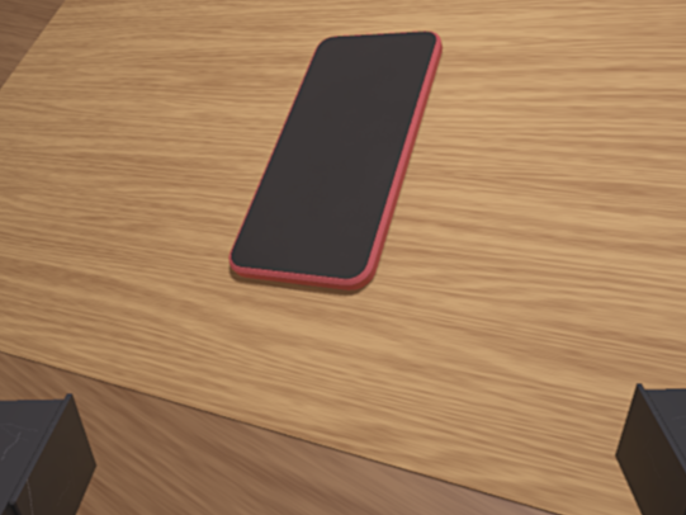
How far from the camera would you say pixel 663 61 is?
28.7 cm

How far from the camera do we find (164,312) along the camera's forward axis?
12.27 inches

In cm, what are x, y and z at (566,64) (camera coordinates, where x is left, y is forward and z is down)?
(-11.0, 30.6, -9.5)

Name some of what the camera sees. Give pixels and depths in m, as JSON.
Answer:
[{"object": "phone", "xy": [339, 162], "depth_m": 0.312}]

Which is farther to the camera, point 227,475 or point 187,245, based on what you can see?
point 187,245

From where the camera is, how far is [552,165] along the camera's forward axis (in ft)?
0.92

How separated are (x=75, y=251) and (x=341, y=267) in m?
0.17

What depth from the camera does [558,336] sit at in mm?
239

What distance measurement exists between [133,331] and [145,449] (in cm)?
6.1

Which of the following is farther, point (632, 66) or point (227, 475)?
point (632, 66)

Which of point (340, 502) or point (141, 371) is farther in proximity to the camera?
point (141, 371)

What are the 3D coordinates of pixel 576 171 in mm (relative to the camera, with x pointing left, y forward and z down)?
(-103, 273, -38)

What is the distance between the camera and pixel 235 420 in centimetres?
27.0

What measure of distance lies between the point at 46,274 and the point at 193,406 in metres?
0.14

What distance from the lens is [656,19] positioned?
0.988 ft

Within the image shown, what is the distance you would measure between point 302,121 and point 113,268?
0.13 meters

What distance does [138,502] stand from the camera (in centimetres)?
26.5

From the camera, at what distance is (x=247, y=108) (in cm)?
36.9
